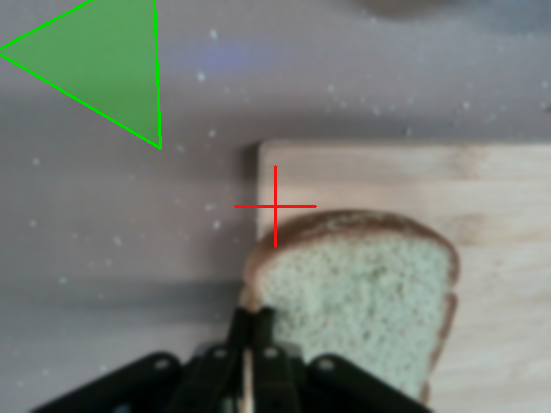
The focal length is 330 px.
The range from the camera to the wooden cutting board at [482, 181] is 163 millimetres.
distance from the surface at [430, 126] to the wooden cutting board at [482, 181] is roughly 37 millimetres
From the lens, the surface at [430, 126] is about 163 millimetres away.
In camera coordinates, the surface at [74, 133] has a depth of 137 millimetres.
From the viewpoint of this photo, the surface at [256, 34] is 134 millimetres away.
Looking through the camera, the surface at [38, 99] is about 130 millimetres away.
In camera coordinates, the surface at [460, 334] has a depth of 203 millimetres.
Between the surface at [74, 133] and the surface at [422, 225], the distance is 161 millimetres.
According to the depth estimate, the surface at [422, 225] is 160 millimetres from the camera.
